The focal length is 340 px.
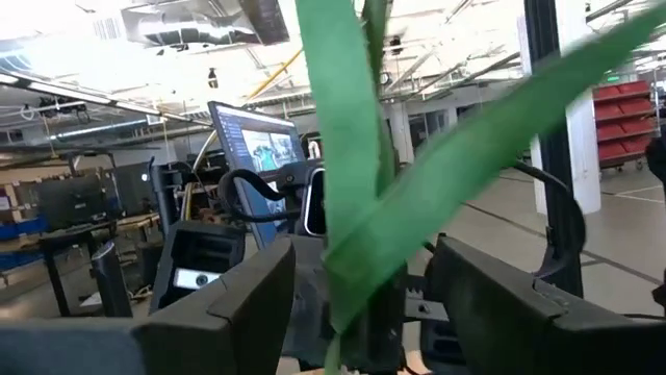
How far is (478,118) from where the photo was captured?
0.065m

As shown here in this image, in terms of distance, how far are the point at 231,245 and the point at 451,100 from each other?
5.651 meters

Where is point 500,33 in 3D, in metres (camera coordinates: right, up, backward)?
(2.390, 2.284, -4.870)

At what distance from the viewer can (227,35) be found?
12.974ft

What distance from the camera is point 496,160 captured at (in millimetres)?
66

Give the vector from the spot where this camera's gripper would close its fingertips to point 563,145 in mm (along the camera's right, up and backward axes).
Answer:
(374, 96, -454)

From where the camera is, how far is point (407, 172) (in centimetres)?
7.4

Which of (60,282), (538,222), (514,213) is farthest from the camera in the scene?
(514,213)

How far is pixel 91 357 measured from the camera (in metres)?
0.036

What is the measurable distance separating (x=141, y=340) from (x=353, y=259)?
0.183 ft

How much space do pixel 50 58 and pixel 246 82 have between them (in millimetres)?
2360

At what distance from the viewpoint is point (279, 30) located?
391.1 cm

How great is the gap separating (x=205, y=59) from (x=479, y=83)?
4.222m

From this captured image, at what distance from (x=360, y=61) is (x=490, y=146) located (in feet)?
0.100

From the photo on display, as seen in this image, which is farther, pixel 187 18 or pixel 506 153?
pixel 187 18

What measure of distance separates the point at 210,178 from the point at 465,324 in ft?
3.400

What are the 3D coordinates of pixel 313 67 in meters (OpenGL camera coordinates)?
(-0.005, 0.025, -0.069)

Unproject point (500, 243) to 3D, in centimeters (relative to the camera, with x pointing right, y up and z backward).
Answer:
(177.1, -56.7, -362.4)

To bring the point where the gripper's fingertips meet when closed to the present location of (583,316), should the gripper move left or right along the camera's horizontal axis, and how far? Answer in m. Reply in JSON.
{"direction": "right", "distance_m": 0.033}

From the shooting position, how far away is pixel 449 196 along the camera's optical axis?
2.79 inches

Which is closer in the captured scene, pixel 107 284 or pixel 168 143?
pixel 107 284

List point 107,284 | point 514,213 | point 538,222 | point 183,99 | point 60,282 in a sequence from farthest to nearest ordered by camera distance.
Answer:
1. point 183,99
2. point 514,213
3. point 538,222
4. point 60,282
5. point 107,284

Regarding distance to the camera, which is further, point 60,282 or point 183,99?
point 183,99

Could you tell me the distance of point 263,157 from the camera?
3.459ft

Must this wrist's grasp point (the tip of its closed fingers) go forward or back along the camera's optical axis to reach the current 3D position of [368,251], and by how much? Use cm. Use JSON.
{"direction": "back", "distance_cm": 2.7}

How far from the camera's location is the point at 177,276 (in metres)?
0.178

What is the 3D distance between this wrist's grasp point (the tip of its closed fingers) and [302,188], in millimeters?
165
